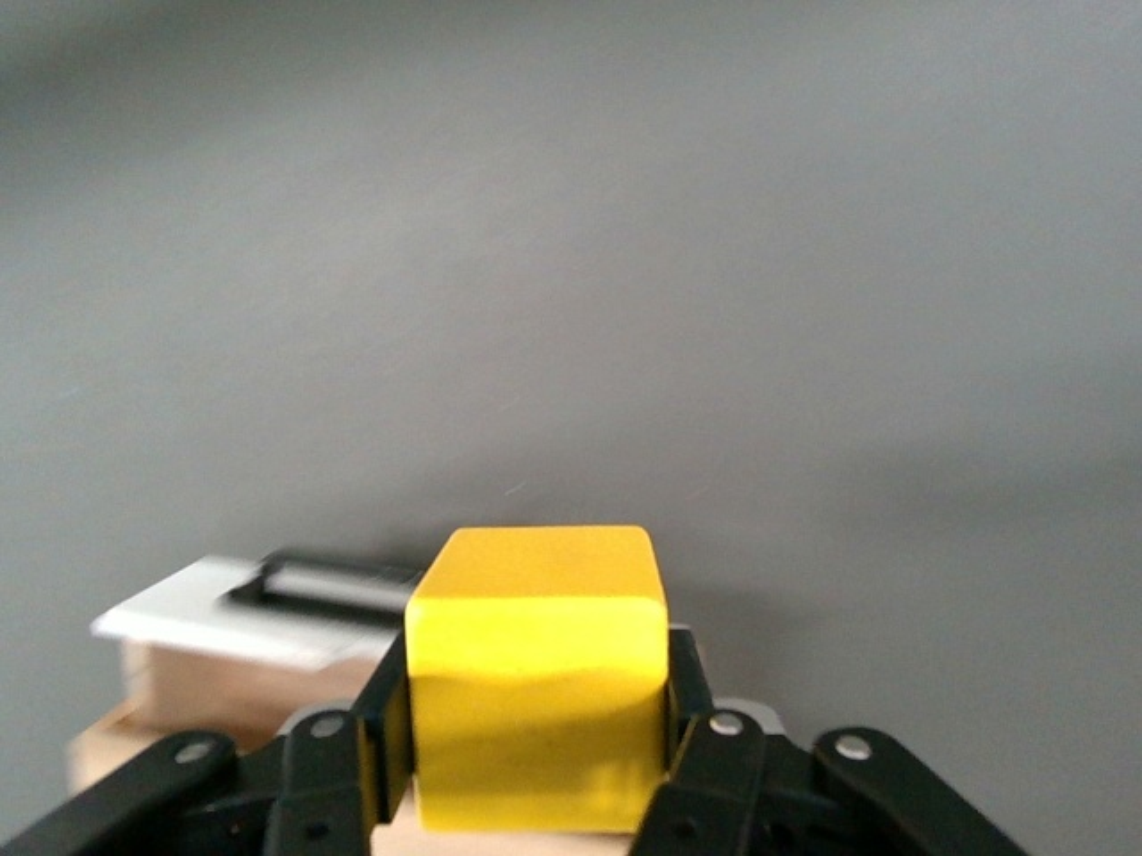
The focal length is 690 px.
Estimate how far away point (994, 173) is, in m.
0.419
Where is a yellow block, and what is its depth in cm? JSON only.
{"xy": [537, 632], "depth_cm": 12.5}
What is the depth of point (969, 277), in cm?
43.4
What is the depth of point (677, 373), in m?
0.479
